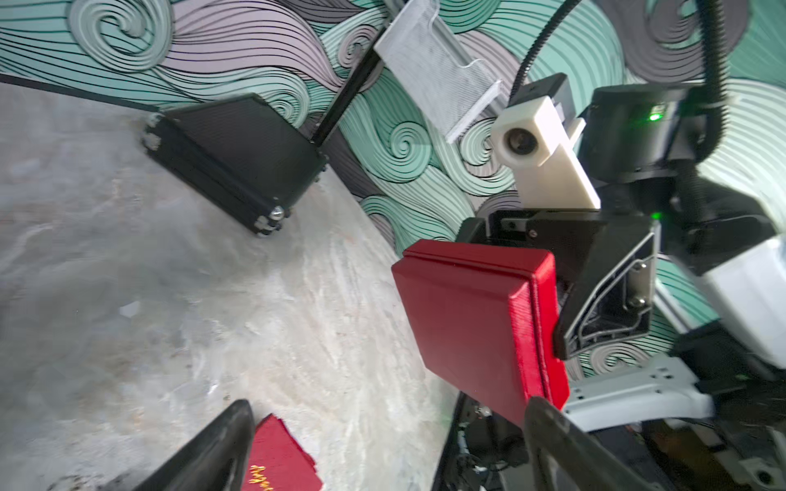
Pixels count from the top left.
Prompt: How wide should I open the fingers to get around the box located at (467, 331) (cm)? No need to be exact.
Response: 9

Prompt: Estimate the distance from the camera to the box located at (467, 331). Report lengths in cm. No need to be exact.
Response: 15

